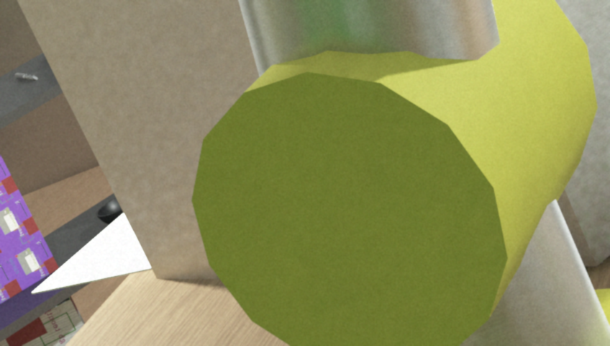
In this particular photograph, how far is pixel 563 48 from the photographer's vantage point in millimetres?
579

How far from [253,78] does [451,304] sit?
328 millimetres

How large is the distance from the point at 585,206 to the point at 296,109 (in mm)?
255

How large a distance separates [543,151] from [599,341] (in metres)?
0.072

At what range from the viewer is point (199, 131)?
89.2 centimetres

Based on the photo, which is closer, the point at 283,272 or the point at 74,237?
the point at 283,272

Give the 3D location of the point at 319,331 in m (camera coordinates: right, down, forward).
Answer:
(0.004, 0.050, 0.550)

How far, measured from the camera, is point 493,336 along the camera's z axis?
0.552 m

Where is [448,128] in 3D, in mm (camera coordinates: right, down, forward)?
(41, -13, 500)

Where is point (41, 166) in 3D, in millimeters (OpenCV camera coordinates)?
(-642, -15, 4268)

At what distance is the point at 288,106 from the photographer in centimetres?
51.8

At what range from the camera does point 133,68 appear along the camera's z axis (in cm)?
90.6

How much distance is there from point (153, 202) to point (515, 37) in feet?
1.427

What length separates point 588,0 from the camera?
29.36 inches

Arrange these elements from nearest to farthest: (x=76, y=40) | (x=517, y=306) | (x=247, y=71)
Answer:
(x=517, y=306) < (x=247, y=71) < (x=76, y=40)

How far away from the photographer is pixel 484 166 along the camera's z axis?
0.505m

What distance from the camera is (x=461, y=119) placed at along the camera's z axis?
50.7cm

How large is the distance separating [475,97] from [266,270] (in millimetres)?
87

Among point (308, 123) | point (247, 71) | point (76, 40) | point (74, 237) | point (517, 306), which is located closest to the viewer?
point (308, 123)

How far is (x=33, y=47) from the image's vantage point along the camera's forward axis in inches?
163.89

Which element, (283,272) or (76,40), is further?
(76,40)

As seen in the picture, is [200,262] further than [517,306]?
Yes

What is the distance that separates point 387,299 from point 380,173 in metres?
0.043
